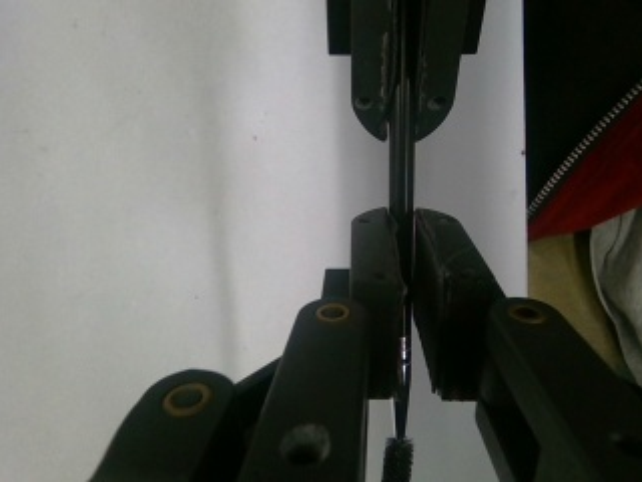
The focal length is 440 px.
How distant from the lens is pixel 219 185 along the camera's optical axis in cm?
18.5

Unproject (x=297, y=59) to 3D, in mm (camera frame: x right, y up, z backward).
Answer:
(-9, 76, -183)

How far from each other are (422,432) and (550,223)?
0.404ft

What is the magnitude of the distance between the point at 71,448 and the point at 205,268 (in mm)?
94

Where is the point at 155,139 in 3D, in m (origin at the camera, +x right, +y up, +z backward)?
(-0.066, 0.041, -0.181)

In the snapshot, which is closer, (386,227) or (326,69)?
(386,227)

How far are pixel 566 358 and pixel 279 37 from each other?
16.6 centimetres

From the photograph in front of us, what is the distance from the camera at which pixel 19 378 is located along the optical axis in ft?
0.609

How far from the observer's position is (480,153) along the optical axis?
0.641 feet

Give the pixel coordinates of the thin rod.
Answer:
(400, 175)

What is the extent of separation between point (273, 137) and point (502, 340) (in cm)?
14.1

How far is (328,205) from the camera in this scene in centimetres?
19.1

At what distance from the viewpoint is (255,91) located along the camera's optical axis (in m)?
0.182

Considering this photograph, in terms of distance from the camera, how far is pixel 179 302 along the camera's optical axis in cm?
18.9

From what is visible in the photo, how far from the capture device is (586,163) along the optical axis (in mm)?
195

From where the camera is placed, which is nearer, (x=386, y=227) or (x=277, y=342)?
(x=386, y=227)

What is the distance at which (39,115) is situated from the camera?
0.576 feet

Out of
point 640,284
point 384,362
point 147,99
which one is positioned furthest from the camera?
point 640,284
